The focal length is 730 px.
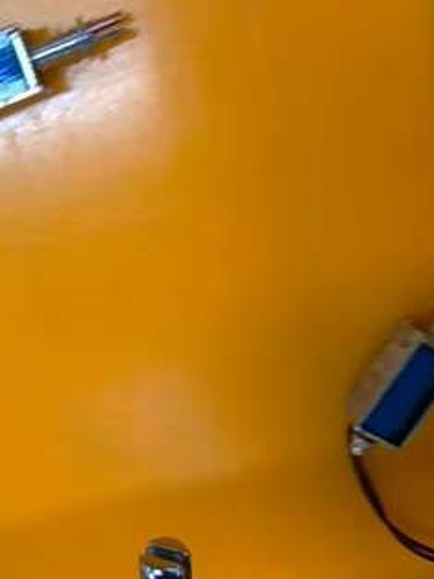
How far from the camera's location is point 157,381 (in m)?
0.204

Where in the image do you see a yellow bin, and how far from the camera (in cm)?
[157,335], 20.0 cm

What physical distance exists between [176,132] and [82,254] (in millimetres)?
40

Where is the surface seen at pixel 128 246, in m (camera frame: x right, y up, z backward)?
(-0.023, 0.011, -0.192)

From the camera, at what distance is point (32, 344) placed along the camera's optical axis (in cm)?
20.2

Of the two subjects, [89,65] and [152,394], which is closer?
[89,65]

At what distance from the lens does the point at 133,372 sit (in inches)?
8.01

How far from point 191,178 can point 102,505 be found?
10.3 cm

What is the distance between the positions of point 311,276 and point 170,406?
0.054 metres

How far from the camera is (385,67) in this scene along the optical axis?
177 mm

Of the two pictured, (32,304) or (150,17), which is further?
(32,304)

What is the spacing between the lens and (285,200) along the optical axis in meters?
0.187

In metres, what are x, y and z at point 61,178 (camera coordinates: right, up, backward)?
(-0.040, 0.028, -0.187)

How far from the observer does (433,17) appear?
0.570ft

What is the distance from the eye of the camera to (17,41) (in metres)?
0.165

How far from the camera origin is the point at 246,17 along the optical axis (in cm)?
17.4

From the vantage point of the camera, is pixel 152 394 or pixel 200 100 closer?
pixel 200 100

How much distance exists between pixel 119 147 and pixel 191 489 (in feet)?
0.334
